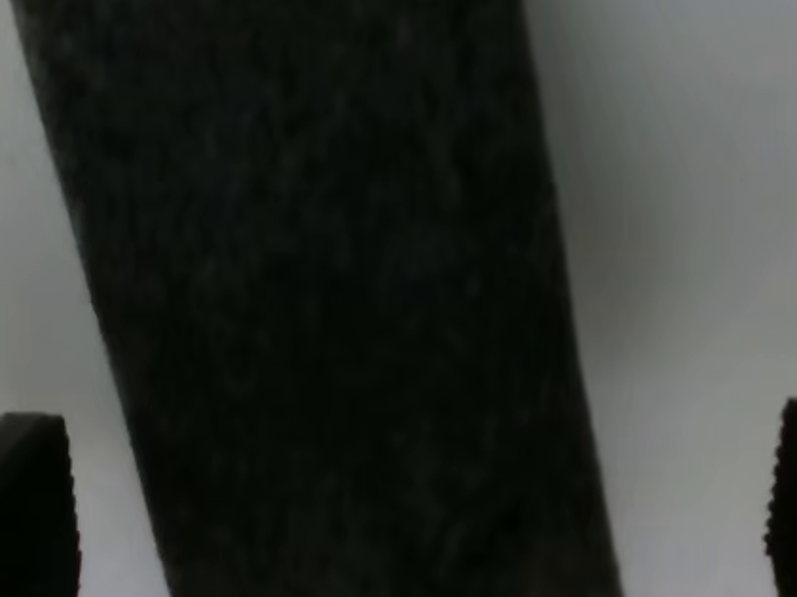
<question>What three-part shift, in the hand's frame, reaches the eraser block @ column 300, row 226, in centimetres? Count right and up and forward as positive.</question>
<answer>[-1.4, 2.7, -0.2]</answer>
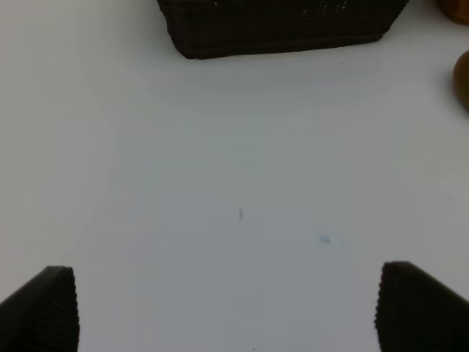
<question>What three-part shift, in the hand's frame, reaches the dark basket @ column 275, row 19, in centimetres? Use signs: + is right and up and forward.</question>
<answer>[5.0, 2.2, 32.6]</answer>
